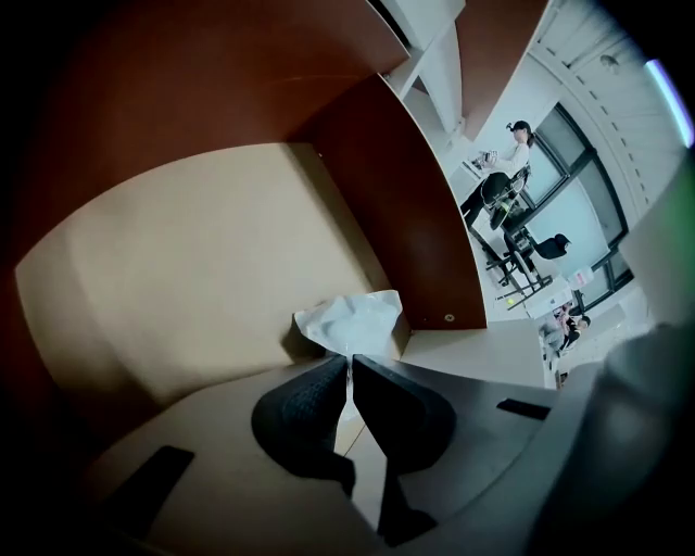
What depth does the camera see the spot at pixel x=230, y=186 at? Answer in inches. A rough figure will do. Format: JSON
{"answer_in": 4}

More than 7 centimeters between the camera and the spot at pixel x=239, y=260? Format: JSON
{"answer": true}

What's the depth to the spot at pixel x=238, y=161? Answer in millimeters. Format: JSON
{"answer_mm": 108}

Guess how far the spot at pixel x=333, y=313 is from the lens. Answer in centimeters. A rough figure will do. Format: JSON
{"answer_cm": 12}

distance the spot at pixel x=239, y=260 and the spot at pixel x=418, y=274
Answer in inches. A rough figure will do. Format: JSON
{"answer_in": 7}

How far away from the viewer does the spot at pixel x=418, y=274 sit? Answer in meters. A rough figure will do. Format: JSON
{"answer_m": 0.18}

